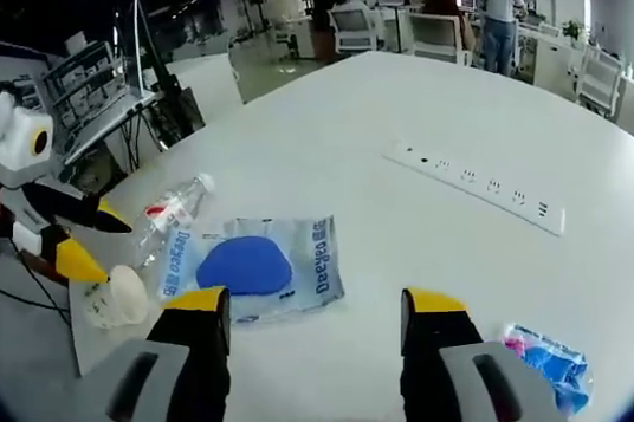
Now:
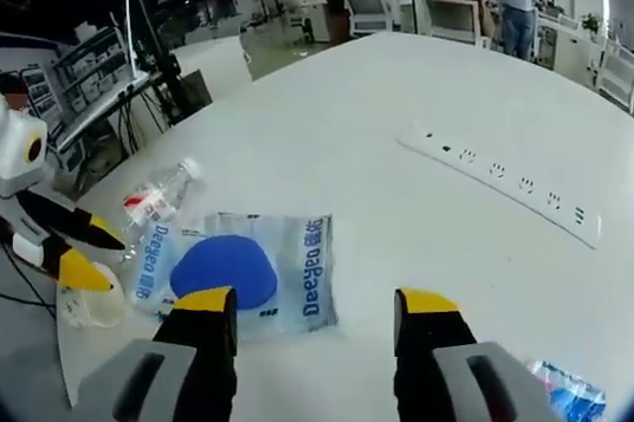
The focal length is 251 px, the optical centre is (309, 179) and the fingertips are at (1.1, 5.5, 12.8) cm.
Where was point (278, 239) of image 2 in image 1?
[290, 237]
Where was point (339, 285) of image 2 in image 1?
[343, 270]
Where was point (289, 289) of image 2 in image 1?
[302, 274]
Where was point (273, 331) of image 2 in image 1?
[292, 309]
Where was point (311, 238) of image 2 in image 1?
[318, 234]
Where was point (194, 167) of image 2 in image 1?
[208, 180]
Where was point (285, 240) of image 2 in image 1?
[296, 238]
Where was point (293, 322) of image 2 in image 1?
[309, 299]
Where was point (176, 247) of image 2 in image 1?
[199, 249]
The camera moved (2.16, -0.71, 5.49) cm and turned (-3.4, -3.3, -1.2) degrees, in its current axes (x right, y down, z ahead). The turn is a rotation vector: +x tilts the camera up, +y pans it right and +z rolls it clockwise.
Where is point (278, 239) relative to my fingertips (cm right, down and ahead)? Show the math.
In image 1: (290, 237)
Lens distortion: small
With the camera's turn undone = (290, 237) rotated by (3.4, 3.3, 1.2) degrees = (304, 221)
Parallax in x = 304 - 278 = 26 px
Pixels from centre = 304 - 309 = -5 px
Depth = (focal length * move right - pixels from centre * move ahead) / parallax = (251 * 2.16 - (-5) * 5.49) / 26 = (542.16 - (-27.45)) / 26 = 569.61 / 26 = 21.9 cm
Right of the camera ~ -2.7 cm
Down from the camera ~ 5.4 cm
Offset = (right, down, depth) - fingertips = (-2.7, 5.4, 21.9) - (1.1, 5.5, 12.8) = (-3.8, -0.1, 9.1) cm
If I closed now, would that point be between the fingertips? no
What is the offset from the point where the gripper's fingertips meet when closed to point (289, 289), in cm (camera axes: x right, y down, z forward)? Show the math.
In image 1: (302, 274)
Lens distortion: small
With the camera's turn undone = (302, 274) rotated by (3.4, 3.3, 1.2) degrees = (315, 257)
Parallax in y = 257 - 289 = -32 px
Pixels from centre = 257 - 179 = 78 px
Depth = (focal length * move down - pixels from centre * move ahead) / parallax = (251 * (-0.71) - 78 * 5.49) / (-32) = (-178.21 - 428.22) / (-32) = -606.43 / (-32) = 19.0 cm
Right of the camera ~ -1.6 cm
Down from the camera ~ 8.9 cm
Offset = (right, down, depth) - fingertips = (-1.6, 8.9, 19.0) - (1.1, 5.5, 12.8) = (-2.7, 3.4, 6.2) cm
If I closed now, would that point be between the fingertips? no
